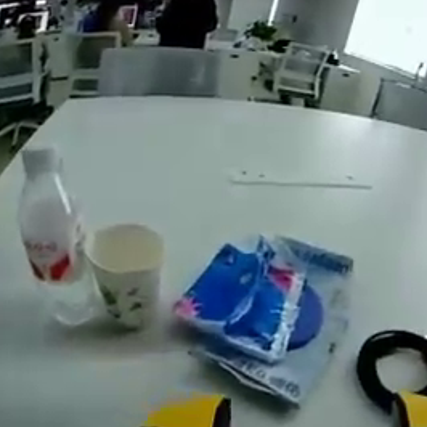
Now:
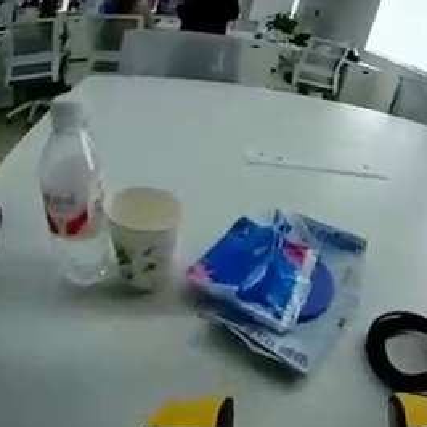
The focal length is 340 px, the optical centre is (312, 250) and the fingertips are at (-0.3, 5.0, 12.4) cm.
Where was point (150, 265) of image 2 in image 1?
[136, 304]
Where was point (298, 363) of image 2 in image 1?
[289, 393]
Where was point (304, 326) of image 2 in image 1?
[294, 354]
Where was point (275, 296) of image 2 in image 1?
[263, 325]
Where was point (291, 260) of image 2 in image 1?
[278, 286]
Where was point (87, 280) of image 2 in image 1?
[76, 320]
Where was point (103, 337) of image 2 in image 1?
[94, 377]
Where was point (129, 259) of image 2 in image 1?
[115, 299]
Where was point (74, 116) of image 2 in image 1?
[47, 162]
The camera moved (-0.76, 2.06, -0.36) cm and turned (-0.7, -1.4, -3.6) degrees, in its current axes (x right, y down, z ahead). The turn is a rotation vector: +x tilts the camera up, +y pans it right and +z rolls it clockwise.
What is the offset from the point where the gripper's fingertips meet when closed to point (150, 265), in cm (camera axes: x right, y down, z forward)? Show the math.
Same point in image 1: (136, 304)
Lens distortion: too large to triangulate
Depth ≈ 27.1 cm
Right of the camera ≈ -14.1 cm
Down from the camera ≈ 1.3 cm
From the fingertips = (right, down, depth) - fingertips = (-14.1, 1.3, 27.1) - (-0.3, 5.0, 12.4) = (-13.8, -3.7, 14.7) cm
Would closing now pinch that exact spot? no
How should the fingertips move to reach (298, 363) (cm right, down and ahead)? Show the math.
Same point in image 1: (289, 393)
Lens distortion: too large to triangulate
Depth ≈ 26.3 cm
Right of the camera ≈ -1.1 cm
Down from the camera ≈ 9.1 cm
From the fingertips = (right, down, depth) - fingertips = (-1.1, 9.1, 26.3) - (-0.3, 5.0, 12.4) = (-0.8, 4.1, 13.9) cm
Would closing now pinch that exact spot? no
